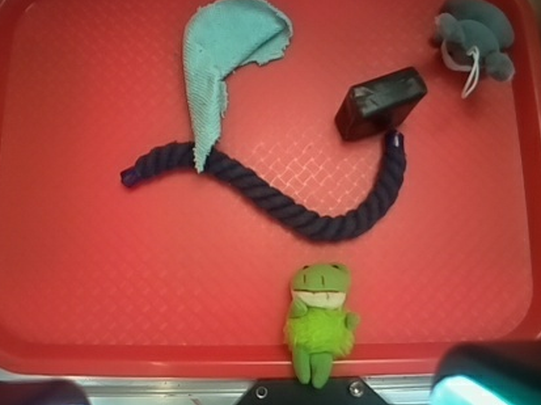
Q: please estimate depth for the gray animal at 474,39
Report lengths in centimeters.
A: about 28.8 centimeters
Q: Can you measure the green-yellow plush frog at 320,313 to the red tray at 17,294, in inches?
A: about 8.1 inches
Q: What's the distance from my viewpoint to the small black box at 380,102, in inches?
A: about 10.8 inches
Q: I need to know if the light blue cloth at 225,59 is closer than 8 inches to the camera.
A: no
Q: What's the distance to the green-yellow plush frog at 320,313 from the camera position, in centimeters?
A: about 25.8 centimeters
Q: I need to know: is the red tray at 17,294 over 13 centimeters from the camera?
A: yes
